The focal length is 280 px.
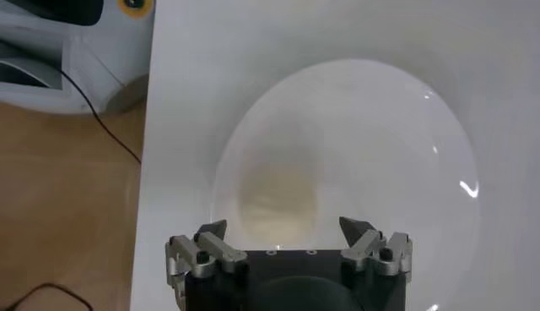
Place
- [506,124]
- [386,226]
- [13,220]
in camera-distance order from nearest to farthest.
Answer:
1. [386,226]
2. [506,124]
3. [13,220]

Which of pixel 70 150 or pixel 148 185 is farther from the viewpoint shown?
pixel 70 150

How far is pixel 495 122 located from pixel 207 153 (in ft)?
1.20

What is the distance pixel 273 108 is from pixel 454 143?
21.6 cm

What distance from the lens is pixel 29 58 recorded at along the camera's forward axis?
2.281 feet

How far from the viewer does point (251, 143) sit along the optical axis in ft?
0.92

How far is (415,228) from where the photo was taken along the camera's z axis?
1.090 feet

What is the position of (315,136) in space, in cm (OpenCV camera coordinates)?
(4.8, -2.6, 30.3)

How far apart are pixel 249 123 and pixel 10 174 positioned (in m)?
1.07

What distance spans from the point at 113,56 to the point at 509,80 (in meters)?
0.83

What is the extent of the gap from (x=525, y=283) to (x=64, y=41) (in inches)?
41.30

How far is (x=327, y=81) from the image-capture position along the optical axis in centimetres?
28.6

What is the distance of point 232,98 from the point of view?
0.29 metres

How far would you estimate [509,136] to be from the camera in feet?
1.19

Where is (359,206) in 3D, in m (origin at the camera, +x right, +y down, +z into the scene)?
(0.100, 0.053, 0.318)

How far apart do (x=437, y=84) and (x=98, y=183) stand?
1047mm

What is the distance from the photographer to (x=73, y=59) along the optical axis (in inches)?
28.10

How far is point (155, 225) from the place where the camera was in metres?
0.28

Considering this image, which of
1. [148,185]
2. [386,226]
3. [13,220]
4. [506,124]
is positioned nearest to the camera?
[148,185]

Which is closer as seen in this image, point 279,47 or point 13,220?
point 279,47

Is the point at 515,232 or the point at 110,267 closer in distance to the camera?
the point at 515,232

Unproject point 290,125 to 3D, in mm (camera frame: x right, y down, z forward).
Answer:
(19, -37, 293)

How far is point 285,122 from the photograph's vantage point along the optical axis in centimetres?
29.0
